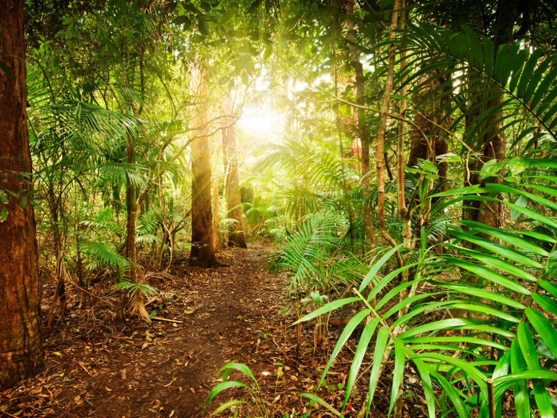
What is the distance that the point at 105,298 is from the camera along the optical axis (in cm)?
297

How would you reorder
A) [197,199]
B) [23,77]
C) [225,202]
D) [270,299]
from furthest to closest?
[225,202], [197,199], [270,299], [23,77]

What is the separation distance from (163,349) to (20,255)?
4.76ft

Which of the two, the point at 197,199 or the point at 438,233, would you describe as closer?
the point at 438,233

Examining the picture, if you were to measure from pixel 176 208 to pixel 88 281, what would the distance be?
2313mm

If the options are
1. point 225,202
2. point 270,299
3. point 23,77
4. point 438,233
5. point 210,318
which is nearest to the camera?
point 23,77

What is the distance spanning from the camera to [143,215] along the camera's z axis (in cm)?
435

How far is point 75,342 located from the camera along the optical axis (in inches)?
95.8

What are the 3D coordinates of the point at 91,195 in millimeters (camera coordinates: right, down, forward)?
(-3044, -209, 4215)

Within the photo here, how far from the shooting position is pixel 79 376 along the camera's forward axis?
2050 mm

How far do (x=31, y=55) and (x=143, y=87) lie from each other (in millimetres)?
1112

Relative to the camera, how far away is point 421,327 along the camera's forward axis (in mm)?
727

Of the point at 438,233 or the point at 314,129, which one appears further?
the point at 314,129

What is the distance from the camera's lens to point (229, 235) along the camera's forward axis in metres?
7.88

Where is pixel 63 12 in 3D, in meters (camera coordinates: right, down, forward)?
(-2.25, -2.04, 2.70)

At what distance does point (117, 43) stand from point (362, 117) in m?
2.65

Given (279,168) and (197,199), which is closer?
(279,168)

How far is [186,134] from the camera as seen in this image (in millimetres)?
4991

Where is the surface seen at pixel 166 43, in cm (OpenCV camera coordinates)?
(-133, -195, 312)

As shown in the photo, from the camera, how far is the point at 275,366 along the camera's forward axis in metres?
2.22

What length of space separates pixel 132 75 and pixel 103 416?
3.21 meters

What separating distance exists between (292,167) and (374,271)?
2.24m

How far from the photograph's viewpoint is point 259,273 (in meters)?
5.26
